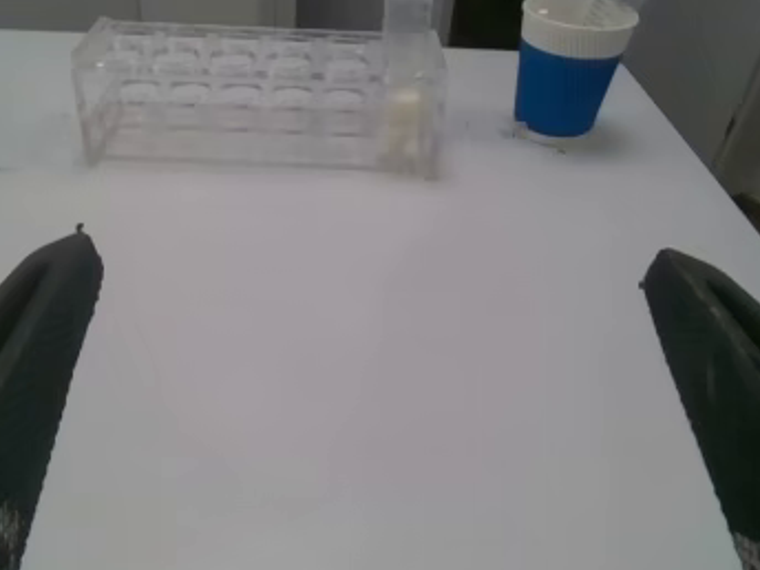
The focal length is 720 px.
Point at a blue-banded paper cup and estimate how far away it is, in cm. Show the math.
Pixel: (571, 47)
Edges: (521, 60), (615, 69)
Apparent size = sqrt((615 - 521)^2 + (69 - 60)^2) = 94 px
Real size: about 6.4 cm
Distance = focal length * real size / apparent size = 720 * 6.4 / 94 = 49.0 cm
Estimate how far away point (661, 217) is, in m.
0.46
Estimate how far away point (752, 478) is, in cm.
8.7
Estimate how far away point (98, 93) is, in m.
0.46
